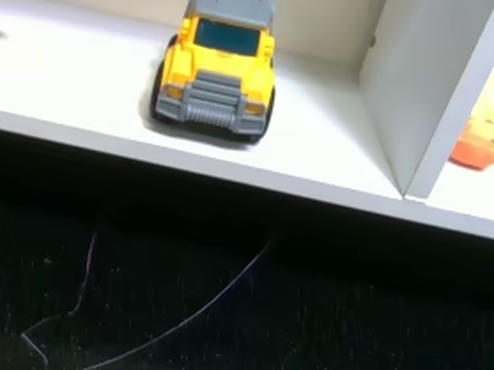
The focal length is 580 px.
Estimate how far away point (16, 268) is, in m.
0.332
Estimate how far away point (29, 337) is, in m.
0.291
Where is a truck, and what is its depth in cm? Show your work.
Position in the image: (213, 87)
Edges: (170, 40), (273, 66)
Size in the image = √((273 - 170)² + (66 - 40)²) = 106 px
Real size ≈ 5.4 cm
Distance = focal length · real size / size in the image = 580 · 5.4 / 106 = 29.5 cm
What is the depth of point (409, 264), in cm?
40.2
